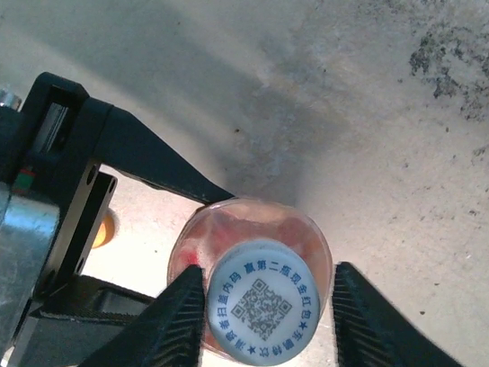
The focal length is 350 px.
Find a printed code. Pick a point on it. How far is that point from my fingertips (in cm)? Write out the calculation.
Where the fingertips would meet: pixel (268, 281), depth ≈ 9.6 cm
Printed code: pixel (262, 308), depth ≈ 8.9 cm
Ahead = object depth − fingertip depth = 8.9 − 9.6 = -0.7 cm
Right of the fingertips ≈ -0.2 cm
Down from the fingertips ≈ 0.5 cm
Total distance = √(ahead² + right² + down²) = √((-0.7)² + (-0.2)² + 0.5²) = 0.9 cm
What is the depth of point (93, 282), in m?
0.162
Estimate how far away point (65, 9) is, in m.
0.286
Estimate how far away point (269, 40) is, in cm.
27.6
